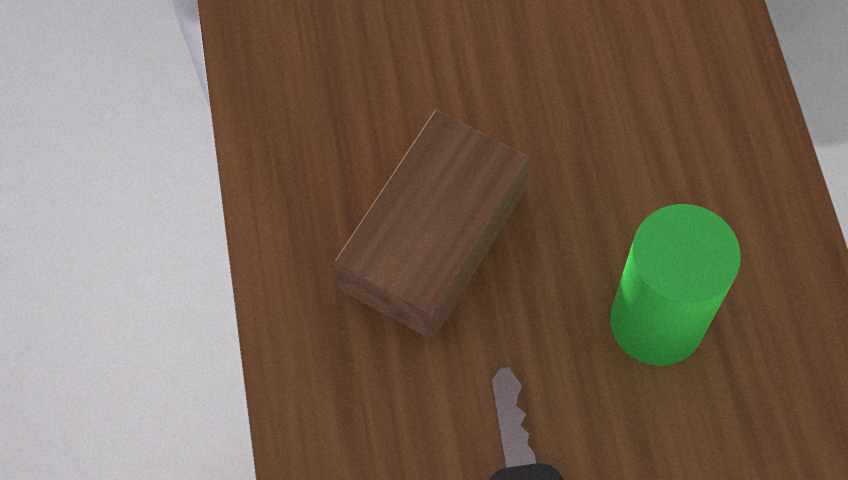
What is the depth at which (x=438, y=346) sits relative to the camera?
368 millimetres

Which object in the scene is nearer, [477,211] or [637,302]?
[637,302]

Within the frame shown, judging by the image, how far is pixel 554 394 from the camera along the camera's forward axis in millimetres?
362

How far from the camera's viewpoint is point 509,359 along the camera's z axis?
0.366 meters

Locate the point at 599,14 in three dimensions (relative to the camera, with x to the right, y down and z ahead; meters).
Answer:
(0.056, -0.072, 0.412)

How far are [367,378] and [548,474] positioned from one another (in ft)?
0.189

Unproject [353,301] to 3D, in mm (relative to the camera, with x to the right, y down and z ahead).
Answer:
(-21, 18, 374)

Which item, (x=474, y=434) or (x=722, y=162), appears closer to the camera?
(x=474, y=434)

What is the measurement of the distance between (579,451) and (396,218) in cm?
8.2

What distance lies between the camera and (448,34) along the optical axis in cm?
41.0

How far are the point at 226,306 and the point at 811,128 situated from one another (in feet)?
1.656

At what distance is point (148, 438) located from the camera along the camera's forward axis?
0.977 meters

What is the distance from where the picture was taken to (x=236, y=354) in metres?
1.002

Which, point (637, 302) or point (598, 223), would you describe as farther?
point (598, 223)

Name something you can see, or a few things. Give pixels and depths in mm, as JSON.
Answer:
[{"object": "block", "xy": [432, 224], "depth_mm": 359}]

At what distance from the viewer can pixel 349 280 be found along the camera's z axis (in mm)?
363

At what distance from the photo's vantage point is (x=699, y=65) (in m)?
0.403

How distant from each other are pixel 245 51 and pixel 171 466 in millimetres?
620
